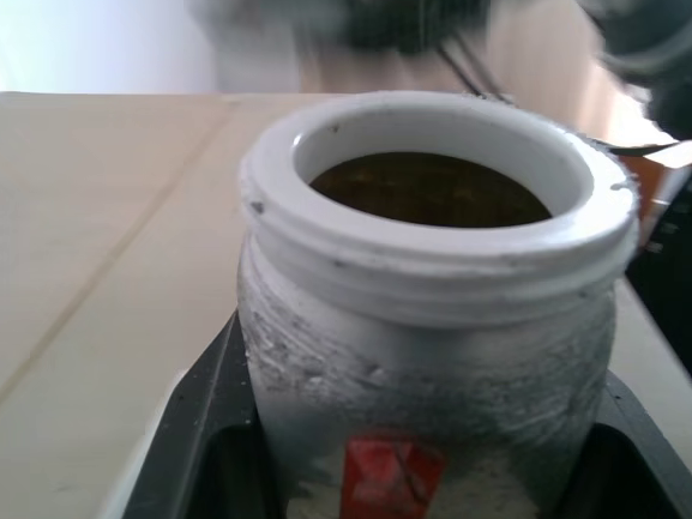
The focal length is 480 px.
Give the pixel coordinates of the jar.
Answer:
(427, 336)

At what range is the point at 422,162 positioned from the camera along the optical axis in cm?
6.9

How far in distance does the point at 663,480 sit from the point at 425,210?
4.6cm

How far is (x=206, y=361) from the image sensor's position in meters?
0.069

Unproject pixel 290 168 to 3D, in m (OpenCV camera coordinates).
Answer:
(-0.006, -0.011, 0.056)

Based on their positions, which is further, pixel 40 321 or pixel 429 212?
pixel 40 321

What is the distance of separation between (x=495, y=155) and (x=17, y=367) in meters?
0.319

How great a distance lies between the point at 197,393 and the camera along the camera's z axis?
63 millimetres

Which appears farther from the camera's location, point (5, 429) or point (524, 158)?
point (5, 429)

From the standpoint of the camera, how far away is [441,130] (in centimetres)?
6.6

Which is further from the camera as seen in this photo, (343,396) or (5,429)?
(5,429)

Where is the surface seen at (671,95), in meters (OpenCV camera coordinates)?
(0.210, -0.106, 0.305)

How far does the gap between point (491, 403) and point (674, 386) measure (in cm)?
27.9

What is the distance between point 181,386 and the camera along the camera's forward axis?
0.214 ft

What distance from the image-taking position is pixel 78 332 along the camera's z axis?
30.3 cm

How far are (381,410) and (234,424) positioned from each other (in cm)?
1.9

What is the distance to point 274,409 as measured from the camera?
0.058 m

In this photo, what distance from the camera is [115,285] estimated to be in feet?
1.123
